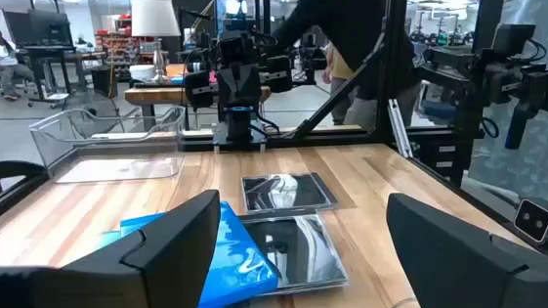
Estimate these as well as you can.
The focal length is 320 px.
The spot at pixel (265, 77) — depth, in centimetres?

58.0 centimetres

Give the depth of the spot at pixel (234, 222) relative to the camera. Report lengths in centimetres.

37.6 centimetres

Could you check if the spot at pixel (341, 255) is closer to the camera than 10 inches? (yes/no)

no

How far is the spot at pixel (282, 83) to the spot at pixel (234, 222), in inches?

12.0 inches

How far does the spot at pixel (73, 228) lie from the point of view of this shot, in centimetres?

41.8 centimetres

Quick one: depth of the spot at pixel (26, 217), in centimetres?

44.1 centimetres

